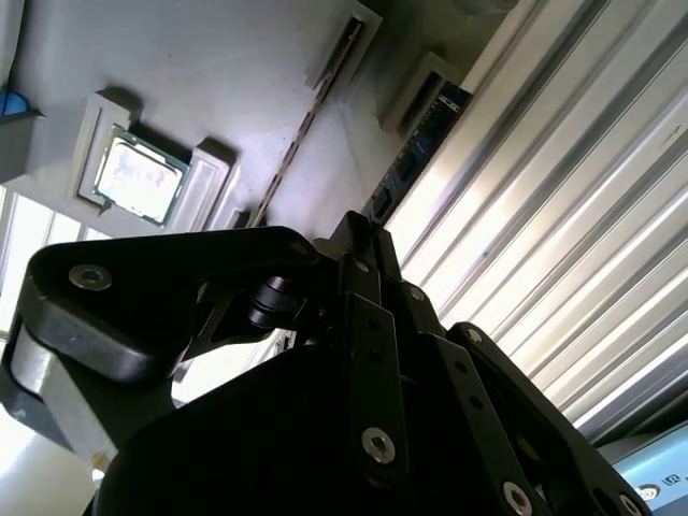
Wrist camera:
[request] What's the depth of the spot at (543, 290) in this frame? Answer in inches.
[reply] roughly 9.6 in
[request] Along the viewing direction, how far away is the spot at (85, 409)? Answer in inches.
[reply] roughly 2.6 in
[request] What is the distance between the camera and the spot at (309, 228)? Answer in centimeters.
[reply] roughly 21.8 cm
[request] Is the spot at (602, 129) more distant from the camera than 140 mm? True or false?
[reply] true
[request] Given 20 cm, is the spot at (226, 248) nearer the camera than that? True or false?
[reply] true
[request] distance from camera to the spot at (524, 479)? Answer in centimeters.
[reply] roughly 6.7 cm
